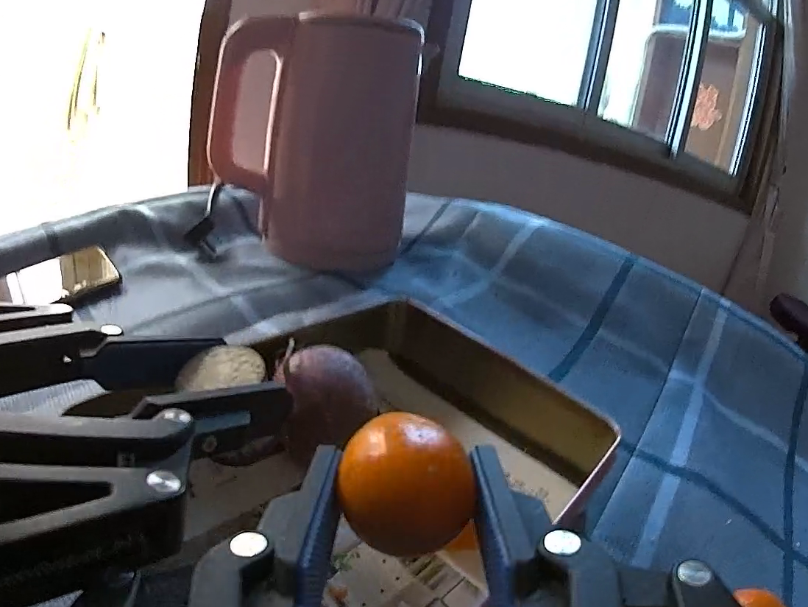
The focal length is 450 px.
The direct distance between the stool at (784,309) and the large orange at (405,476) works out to 2144 millimetres.
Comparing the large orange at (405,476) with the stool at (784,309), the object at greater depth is the stool.
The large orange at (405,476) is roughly 34 millimetres across.
